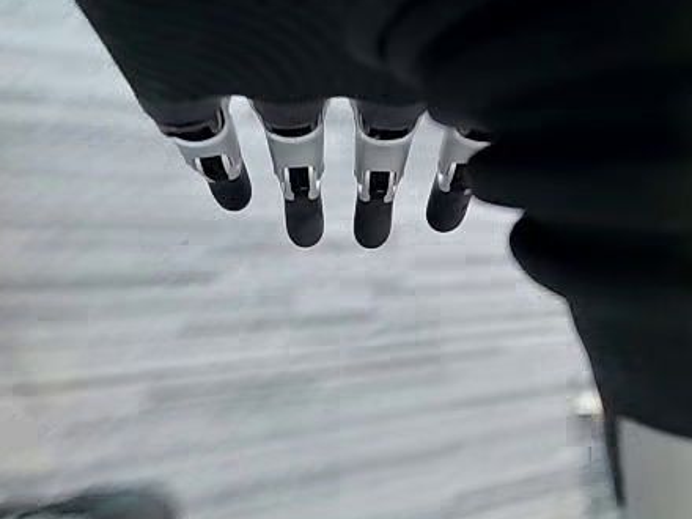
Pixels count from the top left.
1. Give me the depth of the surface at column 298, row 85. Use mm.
Roughly 78mm
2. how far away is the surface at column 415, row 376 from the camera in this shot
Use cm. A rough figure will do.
Roughly 58cm
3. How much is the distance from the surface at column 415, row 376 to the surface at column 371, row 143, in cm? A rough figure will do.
Roughly 46cm
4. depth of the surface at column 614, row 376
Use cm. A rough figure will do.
Roughly 6cm
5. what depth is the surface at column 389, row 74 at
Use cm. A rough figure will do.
Roughly 7cm
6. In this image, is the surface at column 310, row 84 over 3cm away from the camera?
Yes
